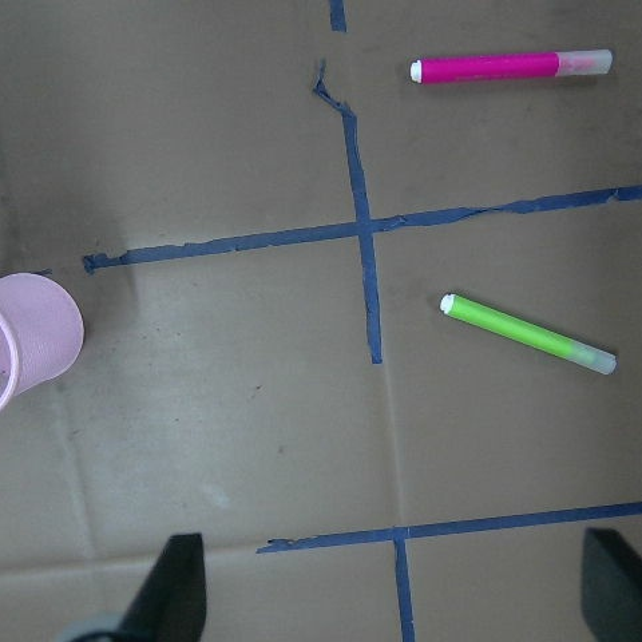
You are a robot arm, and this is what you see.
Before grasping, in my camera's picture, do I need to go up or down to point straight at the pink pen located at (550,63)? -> Up.
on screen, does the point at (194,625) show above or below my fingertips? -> Below.
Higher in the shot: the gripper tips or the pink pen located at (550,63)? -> The pink pen located at (550,63).
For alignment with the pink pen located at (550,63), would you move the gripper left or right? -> Right.
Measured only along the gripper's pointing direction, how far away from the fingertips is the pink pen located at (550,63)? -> 275 millimetres.
